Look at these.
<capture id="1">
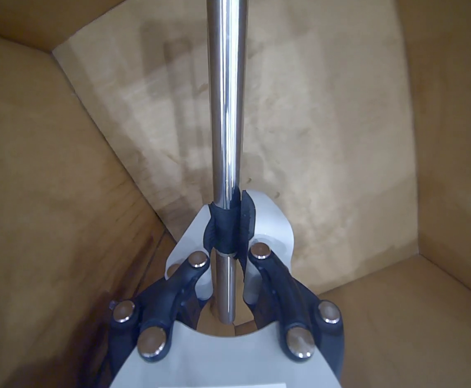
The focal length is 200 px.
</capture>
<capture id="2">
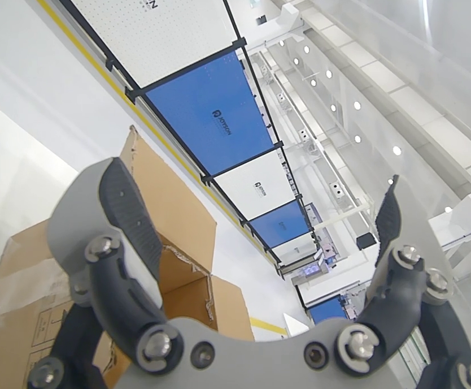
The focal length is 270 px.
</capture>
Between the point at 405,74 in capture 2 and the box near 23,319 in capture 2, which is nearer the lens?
The box near 23,319 in capture 2 is nearer.
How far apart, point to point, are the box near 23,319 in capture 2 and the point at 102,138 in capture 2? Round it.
Best guess: 1.77 metres.
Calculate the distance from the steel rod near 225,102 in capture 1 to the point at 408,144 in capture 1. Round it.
About 0.18 metres.
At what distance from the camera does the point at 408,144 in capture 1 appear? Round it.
0.17 metres or so.
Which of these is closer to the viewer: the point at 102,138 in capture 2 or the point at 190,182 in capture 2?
I'd say the point at 102,138 in capture 2.
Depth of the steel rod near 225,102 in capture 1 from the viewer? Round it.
Looks like 0.09 metres.
